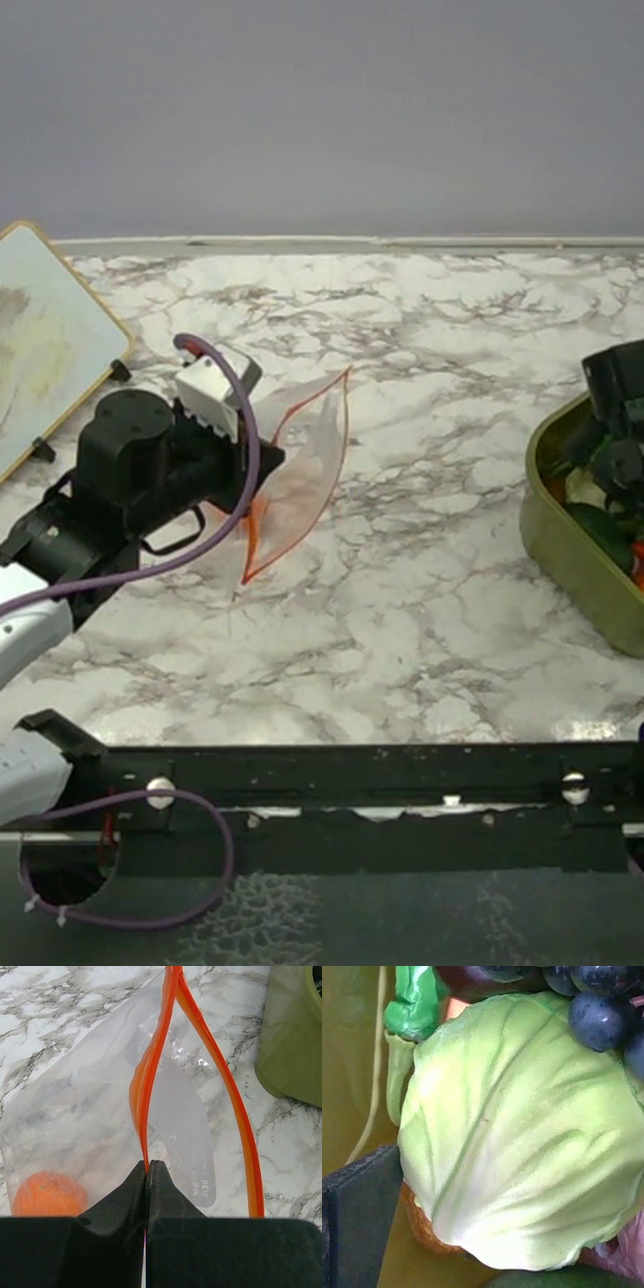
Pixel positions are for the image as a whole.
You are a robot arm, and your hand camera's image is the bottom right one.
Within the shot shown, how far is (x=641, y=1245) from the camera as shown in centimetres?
17.7

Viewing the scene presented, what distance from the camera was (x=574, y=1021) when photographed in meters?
0.118

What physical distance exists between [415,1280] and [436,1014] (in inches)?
4.56

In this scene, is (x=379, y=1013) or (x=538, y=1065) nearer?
(x=538, y=1065)

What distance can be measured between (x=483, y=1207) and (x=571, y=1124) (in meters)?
0.035

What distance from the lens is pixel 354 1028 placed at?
7.42 inches

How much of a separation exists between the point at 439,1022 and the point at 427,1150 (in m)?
0.079

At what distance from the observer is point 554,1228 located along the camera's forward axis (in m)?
0.132

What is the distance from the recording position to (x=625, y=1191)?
0.132 metres

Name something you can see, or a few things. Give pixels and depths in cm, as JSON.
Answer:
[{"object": "light-green cabbage", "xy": [536, 1127], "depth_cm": 12.3}]

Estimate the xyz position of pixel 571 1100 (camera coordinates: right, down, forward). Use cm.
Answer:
(2.5, -0.7, 12.1)

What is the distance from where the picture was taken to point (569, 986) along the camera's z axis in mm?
120

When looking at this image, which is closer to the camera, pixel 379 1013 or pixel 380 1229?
pixel 380 1229

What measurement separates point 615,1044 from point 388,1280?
0.141 m

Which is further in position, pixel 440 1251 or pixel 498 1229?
pixel 440 1251

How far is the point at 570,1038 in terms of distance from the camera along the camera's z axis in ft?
0.412

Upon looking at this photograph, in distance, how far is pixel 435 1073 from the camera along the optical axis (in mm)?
135

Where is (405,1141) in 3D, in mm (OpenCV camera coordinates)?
(-23, 4, 142)
